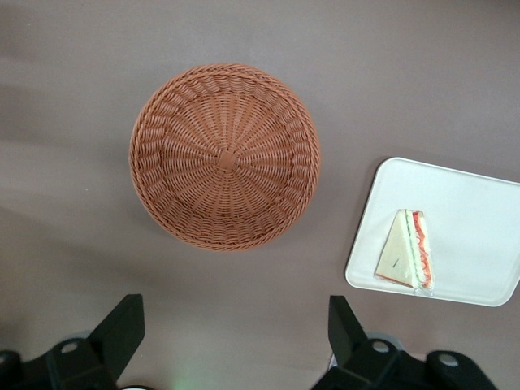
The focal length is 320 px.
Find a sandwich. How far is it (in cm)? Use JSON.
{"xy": [405, 253], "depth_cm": 54.8}
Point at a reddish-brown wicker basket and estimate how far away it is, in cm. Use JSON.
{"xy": [226, 156], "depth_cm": 51.9}
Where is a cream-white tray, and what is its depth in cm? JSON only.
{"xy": [475, 207], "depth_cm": 60.8}
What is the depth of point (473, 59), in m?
0.528
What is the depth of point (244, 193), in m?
0.544
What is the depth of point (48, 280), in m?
0.578
